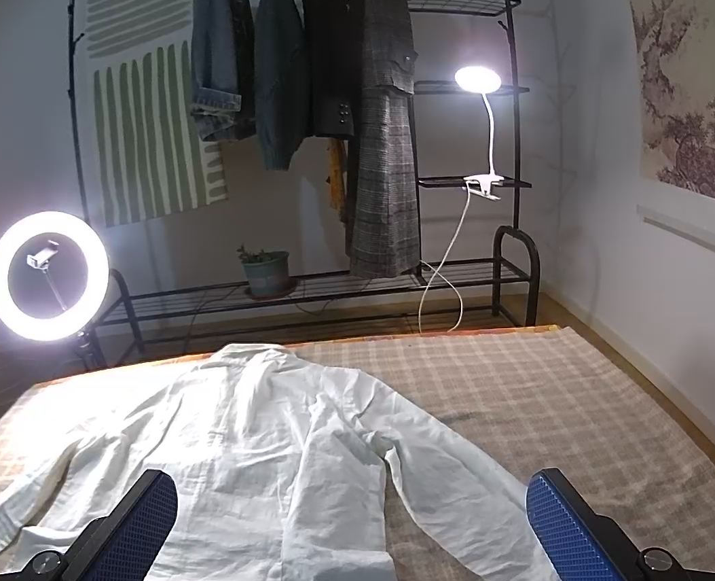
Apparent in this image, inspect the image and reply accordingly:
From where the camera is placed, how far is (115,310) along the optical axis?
143.8 centimetres

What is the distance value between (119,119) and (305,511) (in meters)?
1.24

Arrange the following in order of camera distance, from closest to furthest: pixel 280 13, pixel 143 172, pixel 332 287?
1. pixel 280 13
2. pixel 143 172
3. pixel 332 287

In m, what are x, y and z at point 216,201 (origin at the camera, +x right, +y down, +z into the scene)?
(-0.427, -0.281, 1.214)

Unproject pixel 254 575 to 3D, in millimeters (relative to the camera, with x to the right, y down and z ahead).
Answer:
(-95, 258, 310)

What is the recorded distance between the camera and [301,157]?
1544 millimetres

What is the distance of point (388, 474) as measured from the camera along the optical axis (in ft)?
1.44

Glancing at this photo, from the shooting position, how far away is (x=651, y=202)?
1014 millimetres

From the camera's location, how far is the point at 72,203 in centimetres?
119.7

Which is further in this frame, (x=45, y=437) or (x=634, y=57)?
(x=634, y=57)

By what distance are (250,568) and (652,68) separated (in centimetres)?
143.6

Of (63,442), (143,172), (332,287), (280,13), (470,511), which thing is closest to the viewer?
(470,511)

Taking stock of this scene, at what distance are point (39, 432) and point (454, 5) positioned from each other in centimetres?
160.3

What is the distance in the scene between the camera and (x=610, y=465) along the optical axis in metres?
0.41

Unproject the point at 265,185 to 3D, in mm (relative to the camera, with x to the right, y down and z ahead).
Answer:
(-351, -415, 1567)

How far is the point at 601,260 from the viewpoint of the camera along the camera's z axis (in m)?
1.34

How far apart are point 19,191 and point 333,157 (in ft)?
4.27

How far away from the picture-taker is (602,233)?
4.335 feet

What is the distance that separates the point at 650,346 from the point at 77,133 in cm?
195.0

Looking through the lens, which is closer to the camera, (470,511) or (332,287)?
(470,511)

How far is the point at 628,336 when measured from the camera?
1.19 m

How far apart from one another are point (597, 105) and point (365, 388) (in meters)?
1.32
